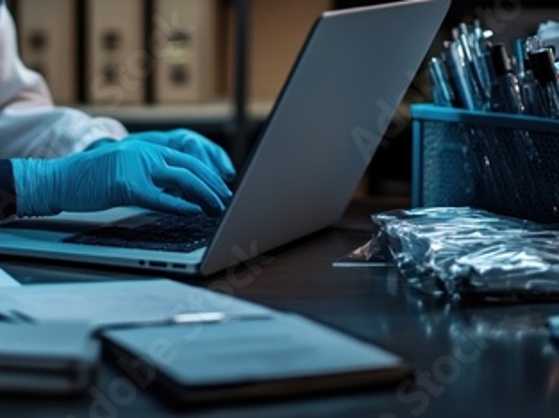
**Not the pixel distance, the real one: how far is the blue latex glove at pixel <118, 181> from the white paper document at pixel <113, 304>?**
Roughly 1.1 ft

**Checking: how far is the closed notebook at pixel <250, 358> from the laptop at pixel <275, 167>?**
Roughly 0.9 ft

**Next: overall length of the closed notebook at pixel <250, 358>.**
Roughly 0.6 ft

**What's the camera depth reading for the laptop?**
Roughly 5.1 ft

**I'd like the distance from the camera to the closed notebook at pixel <250, 358>.**
Roughly 4.3 ft

**Now determine: the blue latex glove at pixel <118, 181> or the white paper document at pixel <113, 304>, which is farther from the camera?**
The blue latex glove

**If I'm looking through this camera, how far away is the laptop keyboard?**
Roughly 5.6 ft

